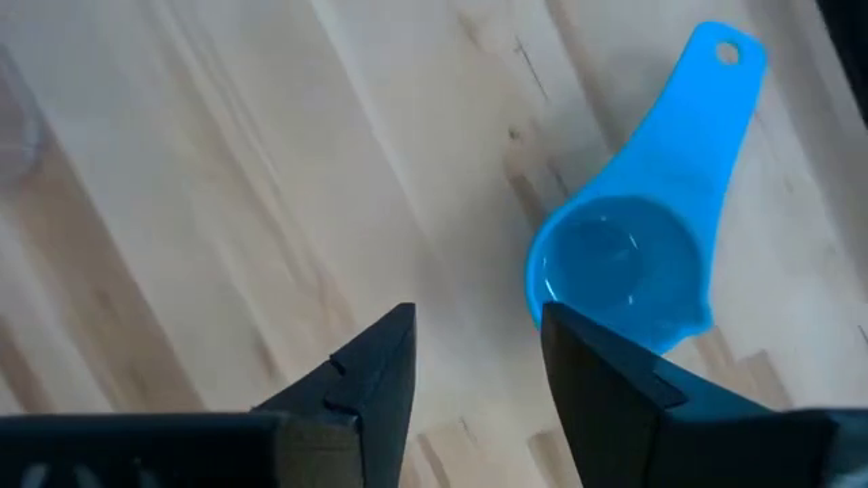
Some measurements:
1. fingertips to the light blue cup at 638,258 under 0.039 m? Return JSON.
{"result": false}
